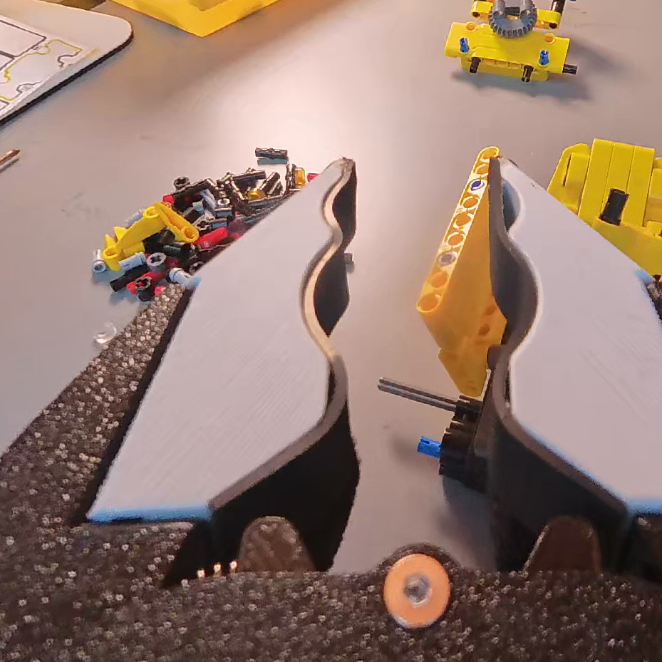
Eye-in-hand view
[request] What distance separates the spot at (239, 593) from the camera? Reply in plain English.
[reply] The spot at (239, 593) is at a depth of 5.9 centimetres.
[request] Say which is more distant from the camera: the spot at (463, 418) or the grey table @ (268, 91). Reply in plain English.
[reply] Of the spot at (463, 418) and the grey table @ (268, 91), the more distant from the viewpoint is the grey table @ (268, 91).
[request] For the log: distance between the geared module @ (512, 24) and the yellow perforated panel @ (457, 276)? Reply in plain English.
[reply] The real-world distance between the geared module @ (512, 24) and the yellow perforated panel @ (457, 276) is approximately 22.9 centimetres.
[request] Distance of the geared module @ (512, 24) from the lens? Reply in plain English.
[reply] The depth of the geared module @ (512, 24) is 29.7 centimetres.
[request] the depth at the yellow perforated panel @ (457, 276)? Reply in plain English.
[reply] In this image, the depth of the yellow perforated panel @ (457, 276) is roughly 15.5 centimetres.
